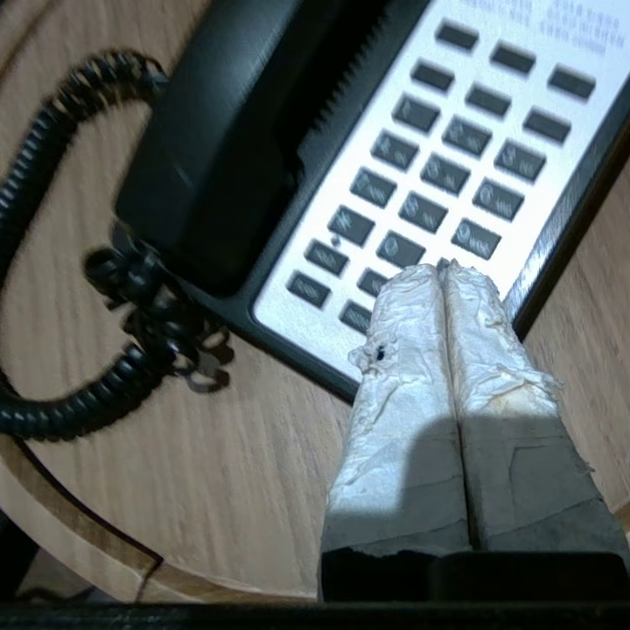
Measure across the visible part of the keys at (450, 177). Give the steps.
Real span: about 1.5 cm
Endpoints: (425, 165), (464, 184)
Apparent span = sqrt((464 - 425)^2 + (184 - 165)^2) = 43 px
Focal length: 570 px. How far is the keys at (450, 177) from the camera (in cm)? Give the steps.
Distance from the camera = focal length * real span / apparent span = 570 * 1.5 / 43 = 19.9 cm
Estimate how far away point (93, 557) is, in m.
0.203
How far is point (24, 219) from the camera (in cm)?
25.0
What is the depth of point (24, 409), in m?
0.215
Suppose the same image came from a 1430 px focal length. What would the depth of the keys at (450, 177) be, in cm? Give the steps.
Distance from the camera = focal length * real span / apparent span = 1430 * 1.5 / 43 = 49.9 cm
